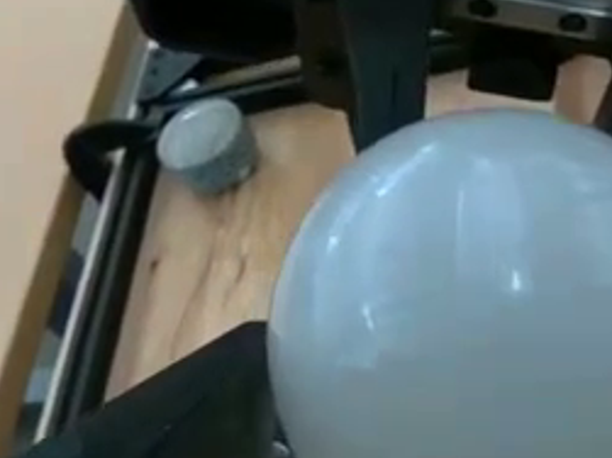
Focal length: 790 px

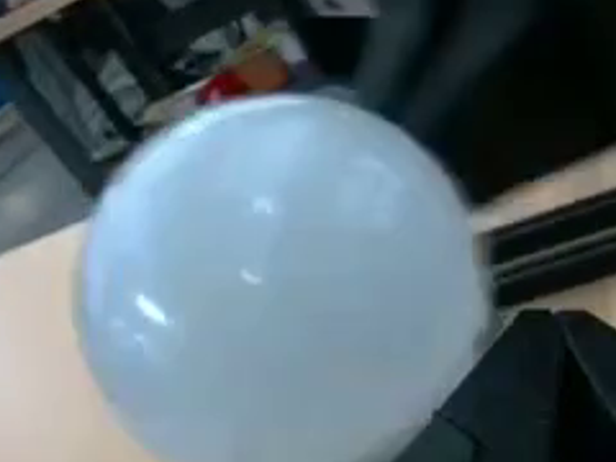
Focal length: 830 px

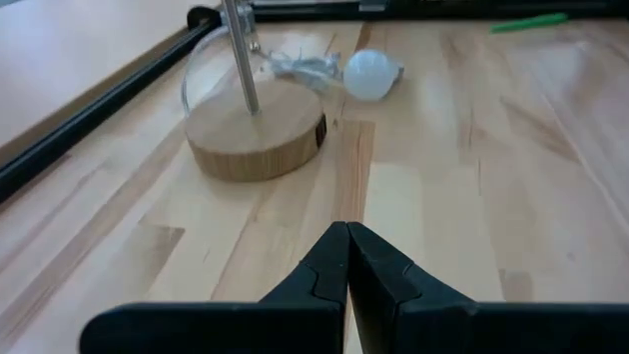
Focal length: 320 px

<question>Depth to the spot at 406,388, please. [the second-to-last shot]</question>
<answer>~124 mm</answer>
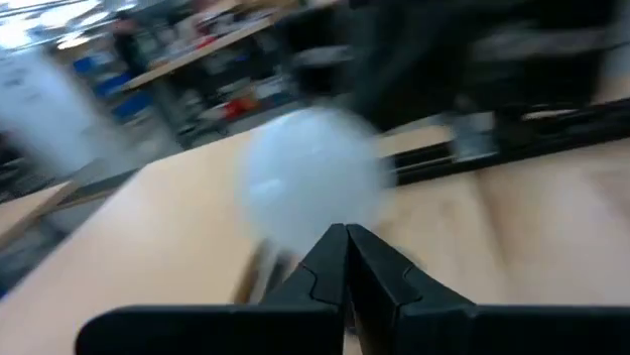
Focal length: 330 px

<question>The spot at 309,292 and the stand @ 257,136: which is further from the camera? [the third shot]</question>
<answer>the stand @ 257,136</answer>
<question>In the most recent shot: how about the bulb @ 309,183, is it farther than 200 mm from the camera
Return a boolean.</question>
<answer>false</answer>
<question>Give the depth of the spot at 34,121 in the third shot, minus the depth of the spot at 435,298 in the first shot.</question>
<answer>321 mm</answer>
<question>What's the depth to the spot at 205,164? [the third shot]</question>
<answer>~303 mm</answer>
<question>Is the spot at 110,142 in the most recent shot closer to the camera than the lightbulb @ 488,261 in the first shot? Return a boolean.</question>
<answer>false</answer>
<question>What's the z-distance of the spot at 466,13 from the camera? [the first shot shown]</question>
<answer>~175 mm</answer>
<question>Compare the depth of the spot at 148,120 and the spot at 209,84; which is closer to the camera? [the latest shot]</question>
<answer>the spot at 209,84</answer>
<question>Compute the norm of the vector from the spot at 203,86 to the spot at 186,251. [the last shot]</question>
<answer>~2744 mm</answer>
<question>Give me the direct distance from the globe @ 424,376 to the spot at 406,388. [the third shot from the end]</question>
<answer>~3 mm</answer>
